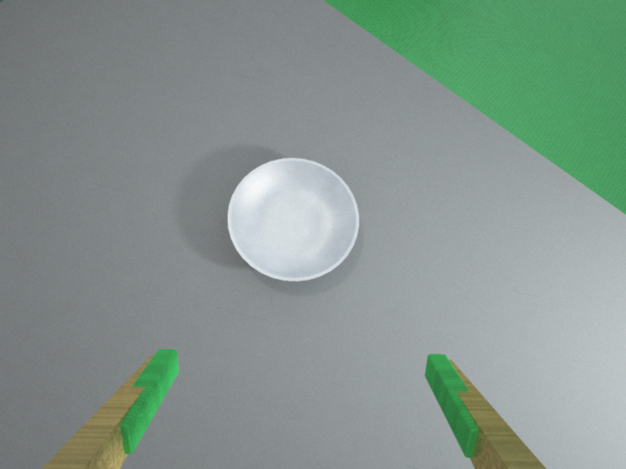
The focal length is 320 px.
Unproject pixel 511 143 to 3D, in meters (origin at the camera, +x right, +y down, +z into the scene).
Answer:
(0.249, -0.114, 0.402)

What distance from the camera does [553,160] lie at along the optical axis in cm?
133.1

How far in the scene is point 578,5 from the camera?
1642 millimetres

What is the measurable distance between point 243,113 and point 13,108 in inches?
9.74

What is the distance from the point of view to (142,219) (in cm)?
32.7

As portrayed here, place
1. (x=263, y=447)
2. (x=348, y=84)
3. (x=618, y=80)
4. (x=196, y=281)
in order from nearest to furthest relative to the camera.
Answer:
1. (x=263, y=447)
2. (x=196, y=281)
3. (x=348, y=84)
4. (x=618, y=80)

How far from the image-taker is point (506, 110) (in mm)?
1386

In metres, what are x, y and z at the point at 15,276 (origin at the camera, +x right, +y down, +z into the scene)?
(-0.278, 0.039, 0.299)

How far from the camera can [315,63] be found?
410 millimetres

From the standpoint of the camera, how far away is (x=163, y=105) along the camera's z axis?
1.213 feet

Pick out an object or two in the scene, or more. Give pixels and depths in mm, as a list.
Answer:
- bowl (293,219): 339 mm

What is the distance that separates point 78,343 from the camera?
0.288 metres

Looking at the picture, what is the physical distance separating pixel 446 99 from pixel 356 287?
276mm

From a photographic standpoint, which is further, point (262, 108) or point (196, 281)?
point (262, 108)

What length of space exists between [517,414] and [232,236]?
0.321 meters

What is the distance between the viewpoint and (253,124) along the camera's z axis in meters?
0.374

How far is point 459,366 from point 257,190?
0.268 metres

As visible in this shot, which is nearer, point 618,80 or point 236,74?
point 236,74
